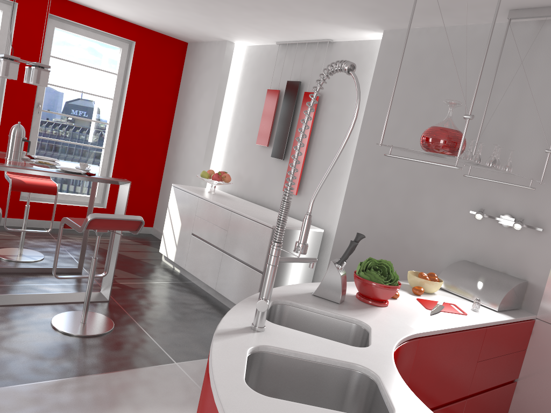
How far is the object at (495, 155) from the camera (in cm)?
258.5
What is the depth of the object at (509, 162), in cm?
269.8
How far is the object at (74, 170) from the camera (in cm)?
359.4
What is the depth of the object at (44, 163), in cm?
368.1
